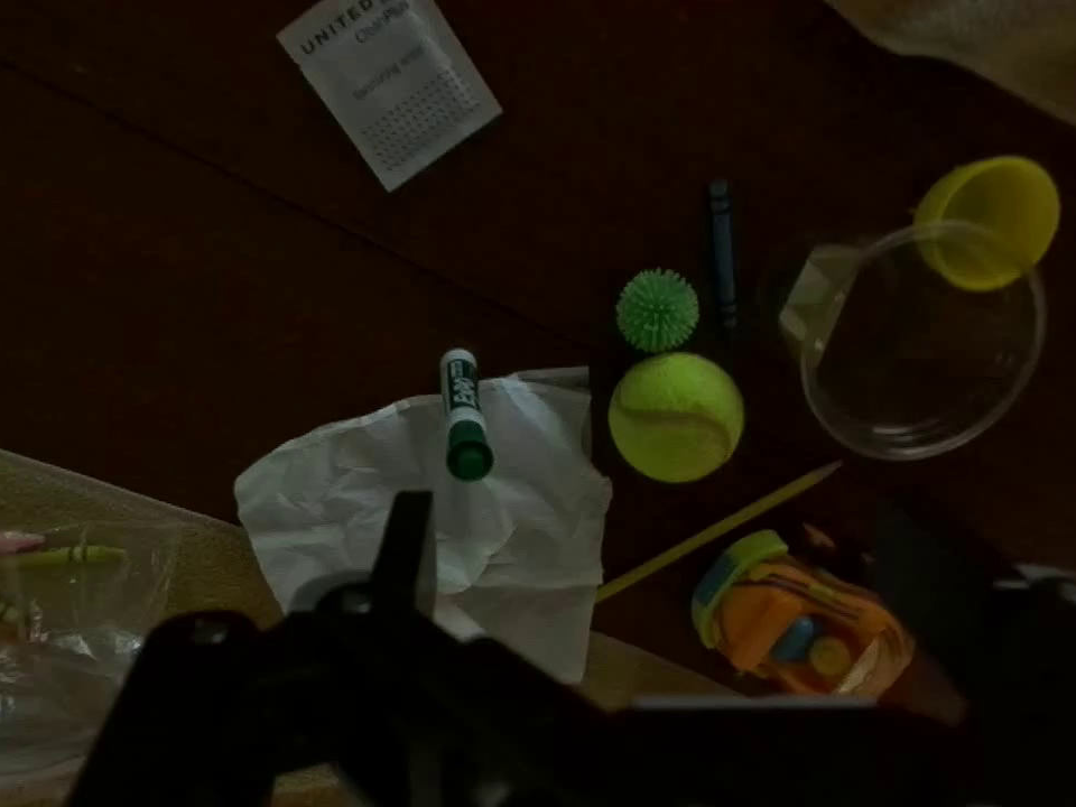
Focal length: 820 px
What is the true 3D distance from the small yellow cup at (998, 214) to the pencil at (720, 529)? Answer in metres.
Around 0.21 metres.
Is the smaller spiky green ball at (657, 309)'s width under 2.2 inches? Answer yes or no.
Yes.
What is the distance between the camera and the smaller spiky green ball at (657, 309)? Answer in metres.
Around 0.39 metres.
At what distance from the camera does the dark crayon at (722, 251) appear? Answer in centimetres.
Around 40 centimetres.
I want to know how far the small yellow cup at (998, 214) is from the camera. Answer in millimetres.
Around 396 millimetres.
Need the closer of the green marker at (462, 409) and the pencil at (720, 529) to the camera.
The green marker.
